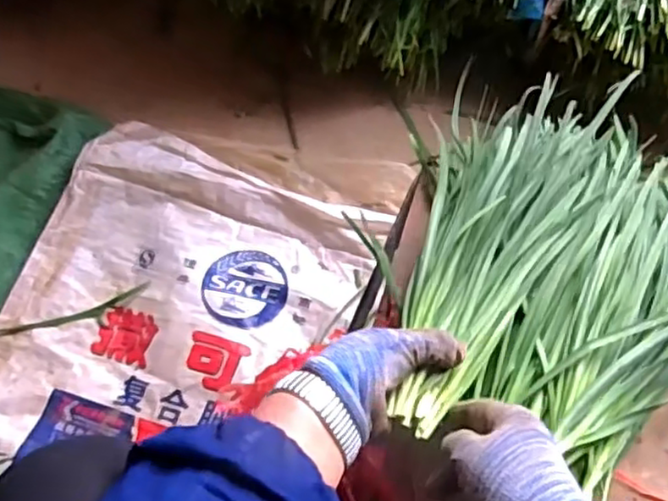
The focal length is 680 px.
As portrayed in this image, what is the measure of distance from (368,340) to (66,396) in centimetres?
57.8

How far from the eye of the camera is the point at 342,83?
1111 millimetres

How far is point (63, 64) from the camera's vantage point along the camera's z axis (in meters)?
1.124

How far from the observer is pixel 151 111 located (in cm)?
112.1

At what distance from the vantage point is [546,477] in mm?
392

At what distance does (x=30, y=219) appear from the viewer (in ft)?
3.358

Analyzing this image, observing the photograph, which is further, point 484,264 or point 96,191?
point 96,191

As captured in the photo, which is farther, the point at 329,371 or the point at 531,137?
the point at 531,137

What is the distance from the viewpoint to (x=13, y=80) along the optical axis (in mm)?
1136

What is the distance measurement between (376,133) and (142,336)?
0.456 meters

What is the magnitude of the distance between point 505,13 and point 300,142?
372mm

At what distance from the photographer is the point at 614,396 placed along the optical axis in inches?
20.78

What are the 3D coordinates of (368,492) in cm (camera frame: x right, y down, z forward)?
(3.0, 20.3, 57.3)

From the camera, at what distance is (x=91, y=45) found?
3.674 ft

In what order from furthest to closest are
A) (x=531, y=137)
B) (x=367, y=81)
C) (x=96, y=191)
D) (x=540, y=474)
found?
(x=367, y=81) → (x=96, y=191) → (x=531, y=137) → (x=540, y=474)

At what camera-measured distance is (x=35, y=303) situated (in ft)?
3.179

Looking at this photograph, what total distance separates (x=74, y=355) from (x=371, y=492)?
52.1 cm

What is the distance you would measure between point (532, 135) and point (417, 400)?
0.324m

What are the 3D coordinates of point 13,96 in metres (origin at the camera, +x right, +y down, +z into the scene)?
(-0.493, -0.241, 1.105)

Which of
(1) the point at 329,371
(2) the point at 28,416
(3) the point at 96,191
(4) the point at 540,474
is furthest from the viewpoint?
(3) the point at 96,191

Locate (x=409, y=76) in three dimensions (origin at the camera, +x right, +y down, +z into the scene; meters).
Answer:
(0.119, -0.273, 1.050)

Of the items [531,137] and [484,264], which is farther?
[531,137]

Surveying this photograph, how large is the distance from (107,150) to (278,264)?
0.307 meters
